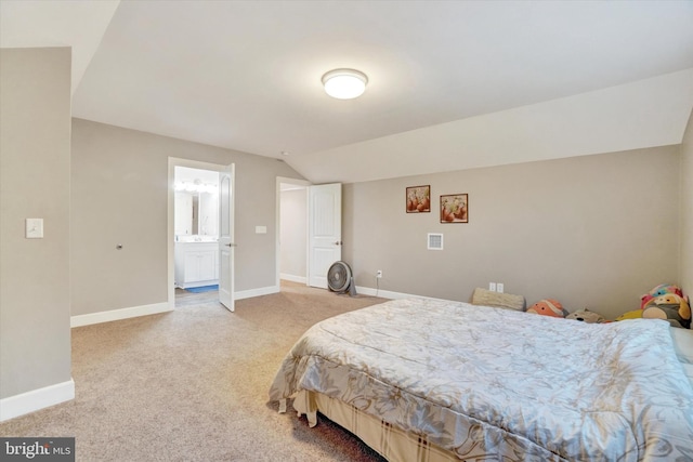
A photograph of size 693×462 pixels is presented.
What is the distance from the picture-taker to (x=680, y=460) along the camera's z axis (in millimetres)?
812

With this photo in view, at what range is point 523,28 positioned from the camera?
1867 millimetres

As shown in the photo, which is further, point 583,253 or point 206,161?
point 206,161

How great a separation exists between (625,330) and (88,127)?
209 inches

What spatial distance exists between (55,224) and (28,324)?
2.07 feet

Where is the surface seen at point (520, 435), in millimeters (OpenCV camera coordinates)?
(582, 685, 1012)

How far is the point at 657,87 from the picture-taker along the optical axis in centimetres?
254

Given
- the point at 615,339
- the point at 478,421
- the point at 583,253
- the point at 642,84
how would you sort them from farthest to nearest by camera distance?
the point at 583,253
the point at 642,84
the point at 615,339
the point at 478,421

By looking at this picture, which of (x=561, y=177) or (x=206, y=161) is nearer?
(x=561, y=177)

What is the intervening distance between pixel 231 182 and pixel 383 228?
2544 millimetres

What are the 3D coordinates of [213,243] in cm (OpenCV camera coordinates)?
(-272, 27, 620)

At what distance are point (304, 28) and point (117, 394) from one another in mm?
2757

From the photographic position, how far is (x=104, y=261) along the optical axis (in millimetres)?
3686

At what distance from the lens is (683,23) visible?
1.79 metres

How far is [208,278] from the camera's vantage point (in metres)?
6.16

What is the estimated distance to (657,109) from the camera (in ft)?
8.98

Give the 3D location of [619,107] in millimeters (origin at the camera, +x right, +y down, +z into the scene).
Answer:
(2549, -1151, 2818)

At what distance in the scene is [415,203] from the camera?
4.83m

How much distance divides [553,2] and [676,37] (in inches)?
39.7

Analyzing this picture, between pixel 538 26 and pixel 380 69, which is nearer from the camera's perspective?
pixel 538 26

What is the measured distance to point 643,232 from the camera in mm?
3154

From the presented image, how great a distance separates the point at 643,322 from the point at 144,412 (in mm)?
3059

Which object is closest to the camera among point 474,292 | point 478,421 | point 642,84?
point 478,421
